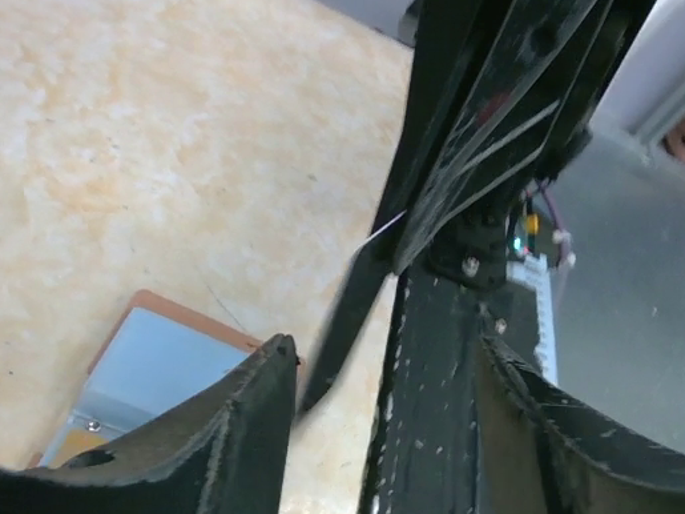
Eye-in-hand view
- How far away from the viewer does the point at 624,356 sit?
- From the viewpoint of this photo, the point at 624,356 is 46.1 cm away.
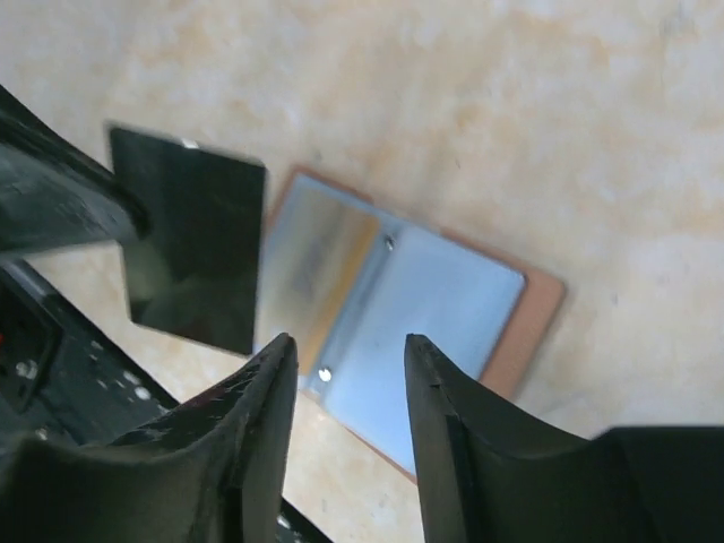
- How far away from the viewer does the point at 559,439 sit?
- From the viewpoint of this photo, the point at 559,439 is 6.9 cm away.
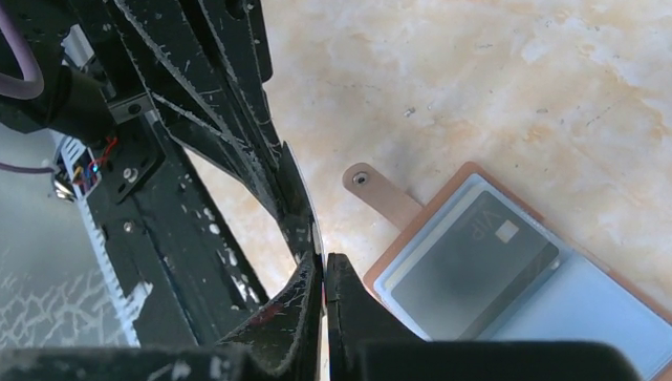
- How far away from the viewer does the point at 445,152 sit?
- From the viewpoint of this photo, the point at 445,152 is 29.6 cm away.
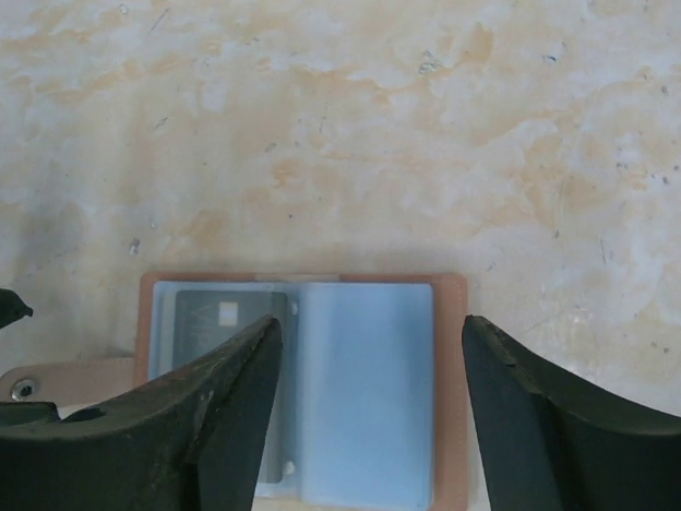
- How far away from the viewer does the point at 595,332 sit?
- From the viewpoint of this photo, the point at 595,332 is 19.9 cm away.
